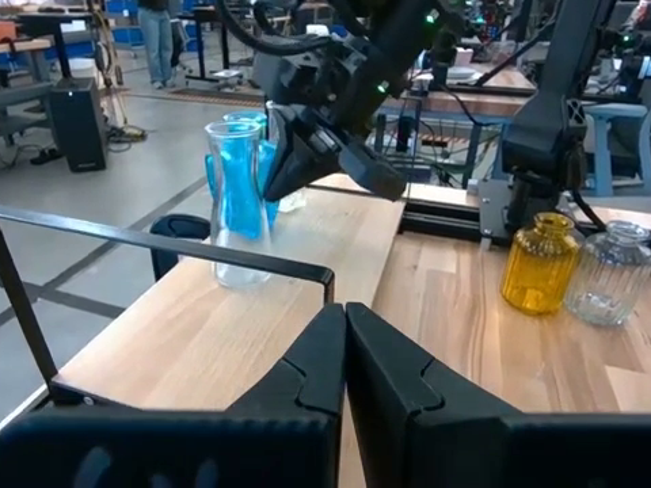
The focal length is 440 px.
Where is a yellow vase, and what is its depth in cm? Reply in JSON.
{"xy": [541, 263], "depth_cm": 43.1}
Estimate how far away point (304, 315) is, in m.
0.382
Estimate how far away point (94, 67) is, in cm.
468.4
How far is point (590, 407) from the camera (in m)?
0.351
